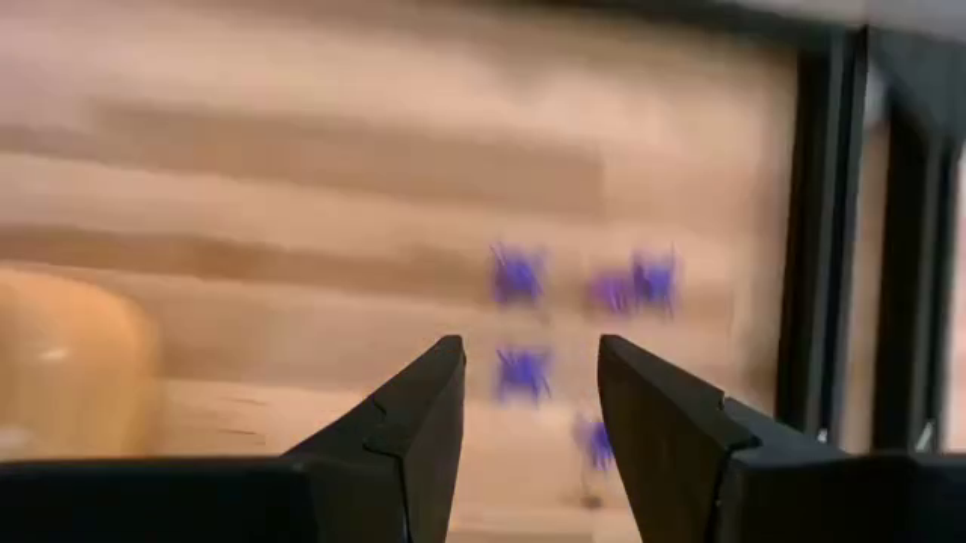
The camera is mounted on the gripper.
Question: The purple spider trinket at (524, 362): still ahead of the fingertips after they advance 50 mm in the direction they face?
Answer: yes

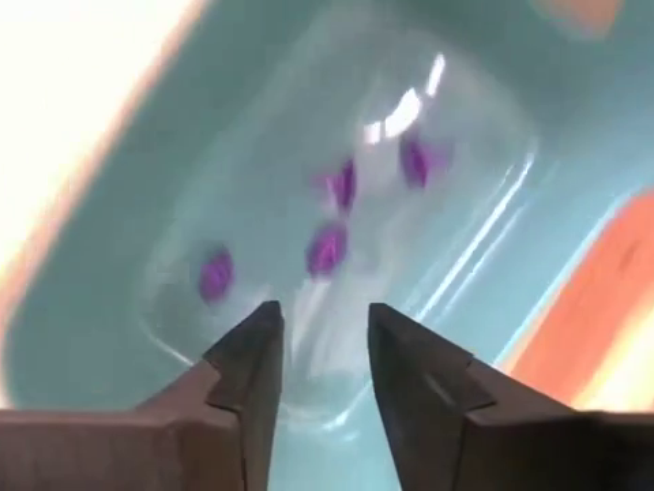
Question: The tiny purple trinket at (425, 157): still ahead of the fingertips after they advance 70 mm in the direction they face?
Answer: yes

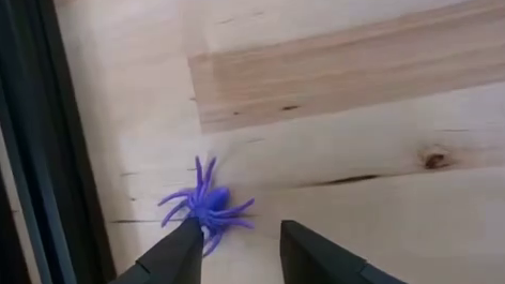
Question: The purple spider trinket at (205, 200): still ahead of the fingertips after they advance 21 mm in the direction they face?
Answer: no

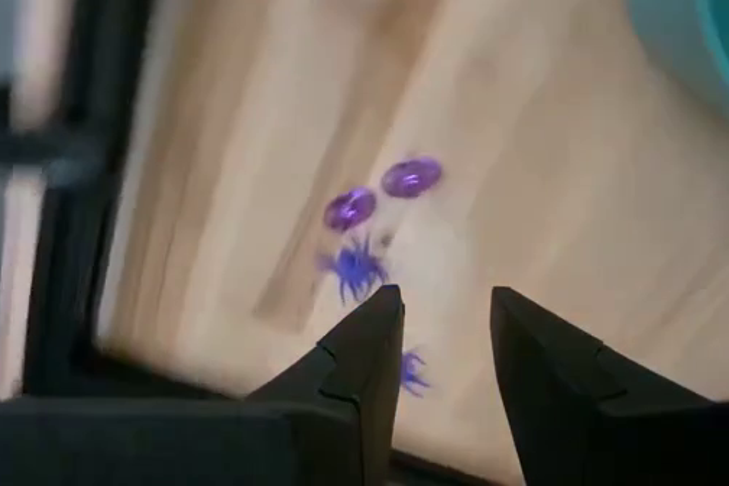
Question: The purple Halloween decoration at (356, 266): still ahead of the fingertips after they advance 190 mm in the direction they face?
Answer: no

